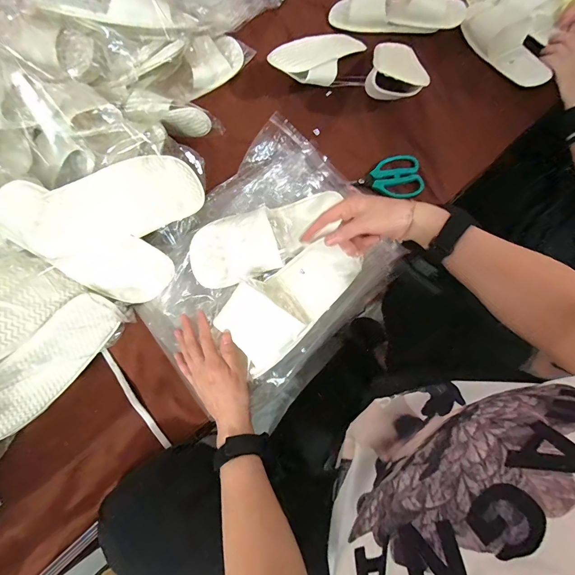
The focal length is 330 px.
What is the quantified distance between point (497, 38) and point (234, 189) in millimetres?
599

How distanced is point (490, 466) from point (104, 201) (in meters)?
0.51

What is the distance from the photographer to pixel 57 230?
425 mm

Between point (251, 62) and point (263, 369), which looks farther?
point (251, 62)

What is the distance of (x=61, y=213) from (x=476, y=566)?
1.739 ft

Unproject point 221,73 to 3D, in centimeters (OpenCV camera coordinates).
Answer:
(-13.2, -42.8, 65.8)

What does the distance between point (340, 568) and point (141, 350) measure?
39.1 cm

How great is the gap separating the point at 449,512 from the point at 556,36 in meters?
0.87

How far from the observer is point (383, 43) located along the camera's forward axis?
66.2 centimetres

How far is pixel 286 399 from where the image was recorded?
1182 millimetres

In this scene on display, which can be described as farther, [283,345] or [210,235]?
[210,235]

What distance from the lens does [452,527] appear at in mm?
218

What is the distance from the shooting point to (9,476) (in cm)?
44.2

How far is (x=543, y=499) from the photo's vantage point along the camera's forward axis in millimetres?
195

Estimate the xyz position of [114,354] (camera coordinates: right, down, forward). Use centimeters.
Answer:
(-26.7, 10.3, 50.7)

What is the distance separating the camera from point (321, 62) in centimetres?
60.2

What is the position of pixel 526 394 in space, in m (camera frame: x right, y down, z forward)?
(0.190, 0.085, 0.261)

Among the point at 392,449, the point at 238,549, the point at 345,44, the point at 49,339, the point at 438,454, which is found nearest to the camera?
the point at 438,454

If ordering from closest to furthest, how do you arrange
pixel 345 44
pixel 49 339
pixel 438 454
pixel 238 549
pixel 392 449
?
1. pixel 438 454
2. pixel 238 549
3. pixel 392 449
4. pixel 49 339
5. pixel 345 44

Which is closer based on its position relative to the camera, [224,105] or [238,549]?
[238,549]

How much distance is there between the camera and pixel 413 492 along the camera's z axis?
0.792 ft

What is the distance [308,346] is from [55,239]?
1.235ft

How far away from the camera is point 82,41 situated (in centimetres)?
48.8
